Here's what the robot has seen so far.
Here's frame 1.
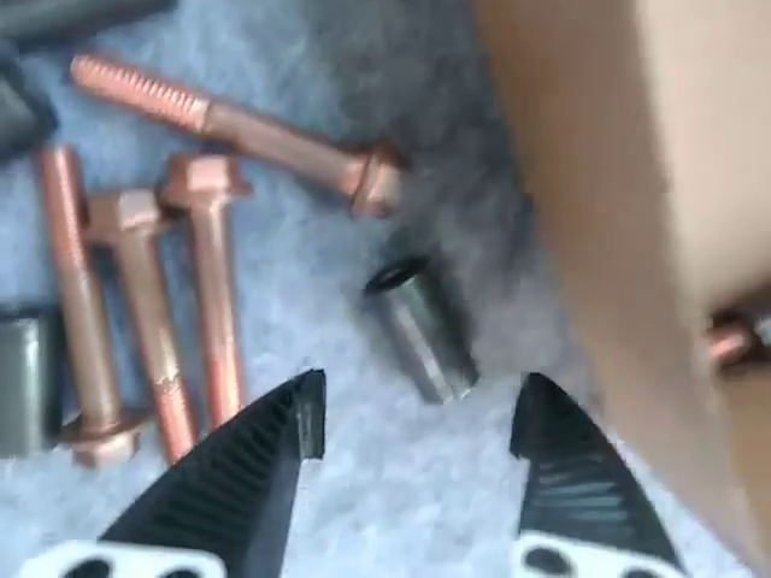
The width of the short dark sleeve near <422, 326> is 2.1 centimetres.
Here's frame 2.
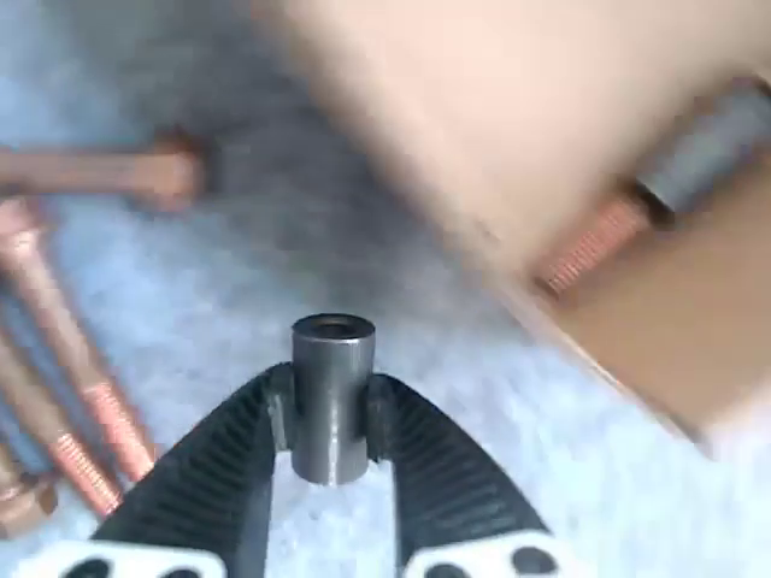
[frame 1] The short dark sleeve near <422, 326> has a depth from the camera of 14.2 centimetres.
